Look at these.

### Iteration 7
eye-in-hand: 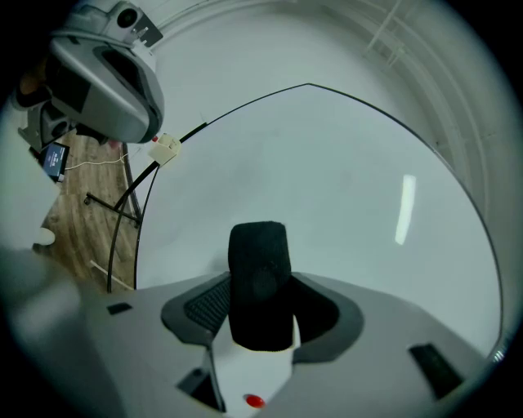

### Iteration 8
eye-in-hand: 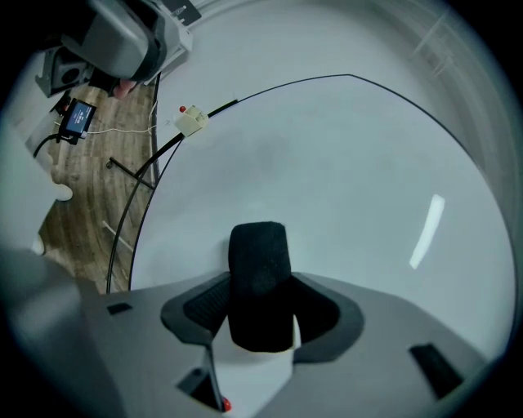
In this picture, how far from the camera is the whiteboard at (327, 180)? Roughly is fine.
14 cm
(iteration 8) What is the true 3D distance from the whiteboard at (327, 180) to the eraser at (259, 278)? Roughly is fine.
13 cm
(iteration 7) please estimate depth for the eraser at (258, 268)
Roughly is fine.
10 cm
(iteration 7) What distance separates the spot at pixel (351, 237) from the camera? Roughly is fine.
14 cm
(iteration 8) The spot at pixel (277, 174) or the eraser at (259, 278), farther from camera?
the spot at pixel (277, 174)
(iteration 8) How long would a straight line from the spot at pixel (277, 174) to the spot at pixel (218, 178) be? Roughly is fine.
11 cm
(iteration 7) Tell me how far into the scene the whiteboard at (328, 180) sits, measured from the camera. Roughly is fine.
18 cm
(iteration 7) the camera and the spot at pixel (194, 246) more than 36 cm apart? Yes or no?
no
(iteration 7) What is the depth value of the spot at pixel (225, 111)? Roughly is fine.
49 cm
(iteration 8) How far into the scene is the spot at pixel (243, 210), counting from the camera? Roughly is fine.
16 cm
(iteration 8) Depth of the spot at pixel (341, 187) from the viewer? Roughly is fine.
13 cm
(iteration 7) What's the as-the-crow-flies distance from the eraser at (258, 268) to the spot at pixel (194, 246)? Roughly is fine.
16 cm
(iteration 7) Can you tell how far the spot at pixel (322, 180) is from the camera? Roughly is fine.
19 cm
